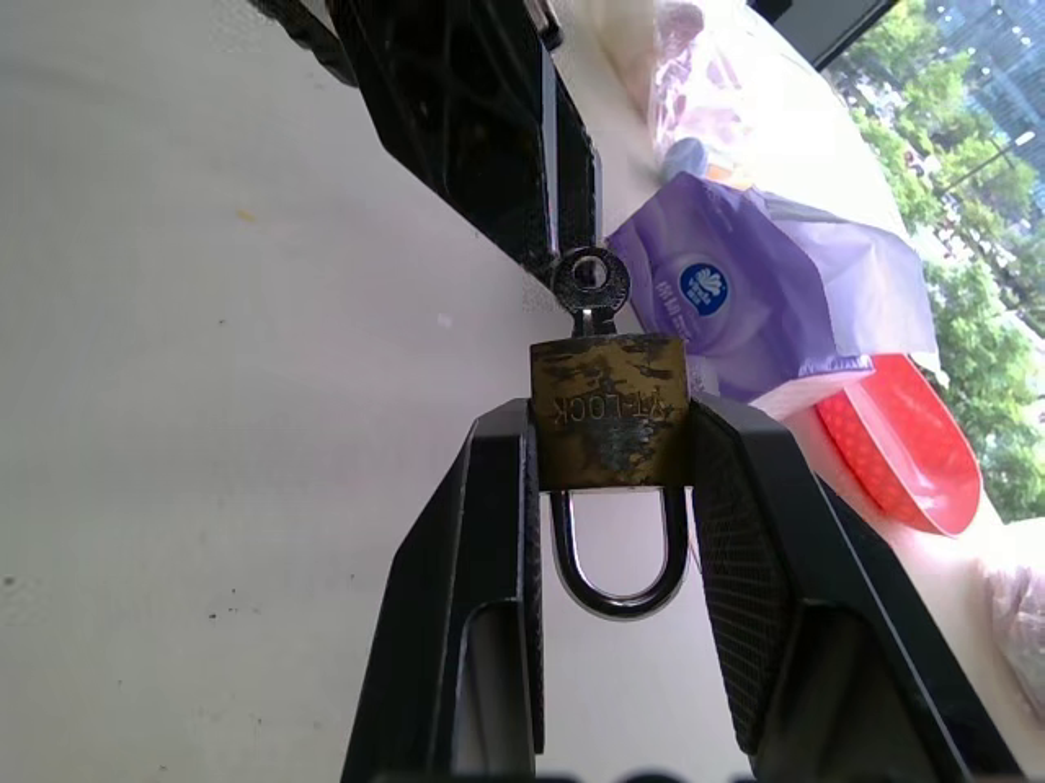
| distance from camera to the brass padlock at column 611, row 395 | 9 cm. |
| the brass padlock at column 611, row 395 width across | 2 cm. |
